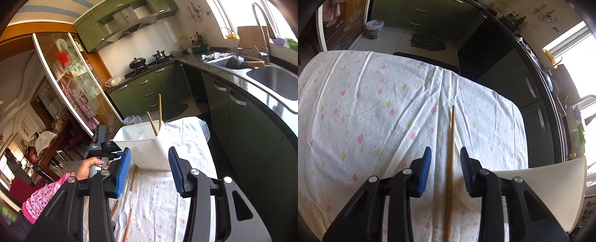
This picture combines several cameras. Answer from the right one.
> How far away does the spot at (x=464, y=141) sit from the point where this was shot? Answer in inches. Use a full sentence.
From the lens, the spot at (x=464, y=141) is about 7.0 inches away.
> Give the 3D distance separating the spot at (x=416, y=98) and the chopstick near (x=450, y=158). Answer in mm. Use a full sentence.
From the spot at (x=416, y=98) to the chopstick near (x=450, y=158) it is 101 millimeters.
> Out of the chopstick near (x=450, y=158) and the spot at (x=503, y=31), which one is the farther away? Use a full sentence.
Of the chopstick near (x=450, y=158) and the spot at (x=503, y=31), the more remote from the camera is the spot at (x=503, y=31).
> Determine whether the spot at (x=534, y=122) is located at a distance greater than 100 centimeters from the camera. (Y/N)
N
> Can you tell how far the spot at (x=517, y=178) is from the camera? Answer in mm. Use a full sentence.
Seen from the camera, the spot at (x=517, y=178) lies at a depth of 65 millimeters.
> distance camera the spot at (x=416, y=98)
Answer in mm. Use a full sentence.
From the viewpoint of this photo, the spot at (x=416, y=98) is 165 millimeters away.
